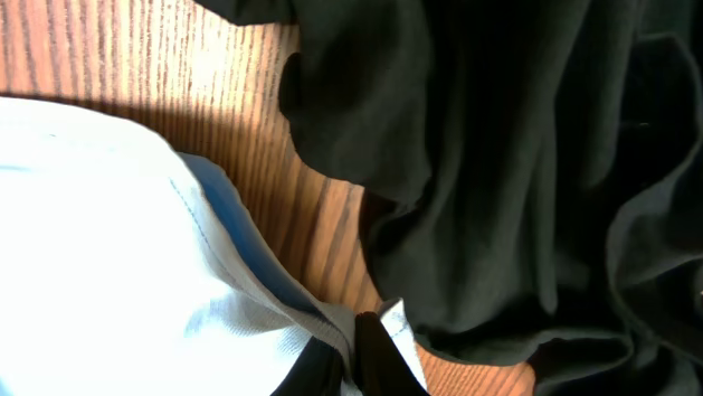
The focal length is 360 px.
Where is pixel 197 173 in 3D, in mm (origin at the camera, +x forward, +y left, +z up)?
(142, 61, 9)

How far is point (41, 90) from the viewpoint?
0.13 metres

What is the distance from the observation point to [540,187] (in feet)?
0.47

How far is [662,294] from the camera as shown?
162 mm

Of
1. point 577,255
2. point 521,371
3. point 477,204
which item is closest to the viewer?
point 477,204

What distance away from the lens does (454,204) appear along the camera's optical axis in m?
0.15

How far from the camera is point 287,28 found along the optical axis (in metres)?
0.13

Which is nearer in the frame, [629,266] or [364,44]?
[364,44]

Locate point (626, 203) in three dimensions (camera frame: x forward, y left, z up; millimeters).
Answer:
(139, -106, -2)

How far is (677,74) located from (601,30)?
37 millimetres

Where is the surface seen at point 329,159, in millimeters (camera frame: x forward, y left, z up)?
(127, 8, 13)

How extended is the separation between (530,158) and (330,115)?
0.225ft

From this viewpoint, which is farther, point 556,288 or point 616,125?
point 556,288

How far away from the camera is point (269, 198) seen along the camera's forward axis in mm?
156

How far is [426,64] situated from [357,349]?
0.304ft

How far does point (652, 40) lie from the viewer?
0.400 ft

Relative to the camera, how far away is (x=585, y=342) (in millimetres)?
191

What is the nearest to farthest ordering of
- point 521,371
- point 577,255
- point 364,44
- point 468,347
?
point 364,44 < point 577,255 < point 468,347 < point 521,371

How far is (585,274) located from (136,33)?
0.21 m

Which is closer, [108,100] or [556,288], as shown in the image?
[108,100]

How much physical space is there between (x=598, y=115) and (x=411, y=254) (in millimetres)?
90

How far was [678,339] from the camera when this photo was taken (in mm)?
145
